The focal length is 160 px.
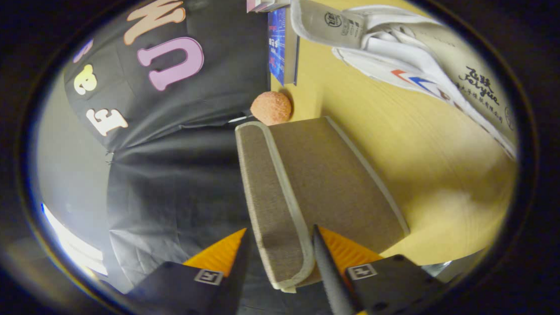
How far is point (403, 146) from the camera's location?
0.17 m

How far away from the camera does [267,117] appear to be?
512 millimetres

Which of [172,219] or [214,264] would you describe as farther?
[172,219]

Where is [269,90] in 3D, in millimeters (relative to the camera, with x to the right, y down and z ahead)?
(-57, -437, 857)

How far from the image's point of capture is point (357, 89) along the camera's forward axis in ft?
0.72

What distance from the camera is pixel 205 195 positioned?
0.71 meters

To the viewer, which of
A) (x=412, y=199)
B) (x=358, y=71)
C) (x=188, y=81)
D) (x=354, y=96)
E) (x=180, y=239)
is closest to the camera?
(x=412, y=199)

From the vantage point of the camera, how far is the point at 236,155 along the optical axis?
0.85m

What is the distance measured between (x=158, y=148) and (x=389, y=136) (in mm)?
1134

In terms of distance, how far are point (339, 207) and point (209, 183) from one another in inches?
28.10

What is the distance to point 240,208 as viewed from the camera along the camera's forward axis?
2.235 feet

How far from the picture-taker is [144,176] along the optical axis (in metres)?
0.73

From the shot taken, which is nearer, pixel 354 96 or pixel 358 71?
pixel 358 71

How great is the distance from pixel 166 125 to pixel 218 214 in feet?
2.32

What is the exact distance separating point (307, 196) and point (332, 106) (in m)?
0.23

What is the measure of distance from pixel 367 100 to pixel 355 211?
0.18m

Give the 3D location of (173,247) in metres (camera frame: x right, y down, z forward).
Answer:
(-0.521, 0.488, 0.553)

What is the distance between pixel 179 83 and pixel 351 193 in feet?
3.03

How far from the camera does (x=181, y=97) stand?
73.3 cm

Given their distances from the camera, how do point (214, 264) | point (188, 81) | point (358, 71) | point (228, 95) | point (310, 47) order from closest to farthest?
point (214, 264) → point (358, 71) → point (310, 47) → point (188, 81) → point (228, 95)

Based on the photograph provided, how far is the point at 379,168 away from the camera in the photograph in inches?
8.75

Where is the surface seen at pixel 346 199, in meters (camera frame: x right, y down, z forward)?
(0.076, 0.055, 0.172)

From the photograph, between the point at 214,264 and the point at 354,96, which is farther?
the point at 354,96
